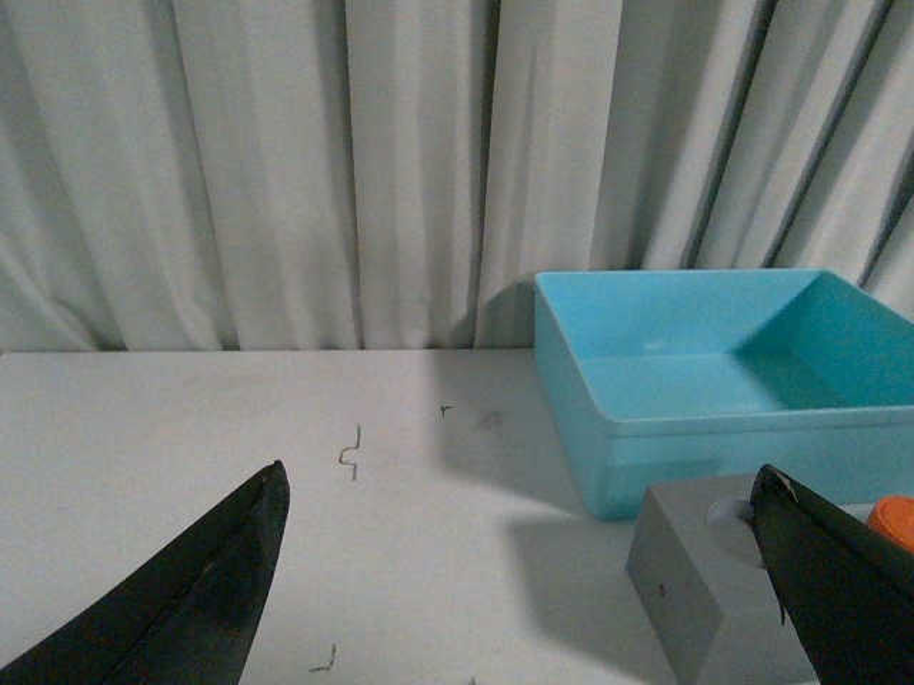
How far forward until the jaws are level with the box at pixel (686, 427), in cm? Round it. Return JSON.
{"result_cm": 21}

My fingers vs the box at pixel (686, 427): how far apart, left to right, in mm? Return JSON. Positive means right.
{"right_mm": 138}

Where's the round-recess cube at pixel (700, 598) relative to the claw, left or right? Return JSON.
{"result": "right"}

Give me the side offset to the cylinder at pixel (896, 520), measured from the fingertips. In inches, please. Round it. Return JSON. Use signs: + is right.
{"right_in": 10}

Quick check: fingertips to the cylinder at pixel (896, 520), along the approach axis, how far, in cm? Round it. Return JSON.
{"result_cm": 15}

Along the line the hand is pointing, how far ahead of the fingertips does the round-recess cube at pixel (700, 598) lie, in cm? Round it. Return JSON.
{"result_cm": 11}

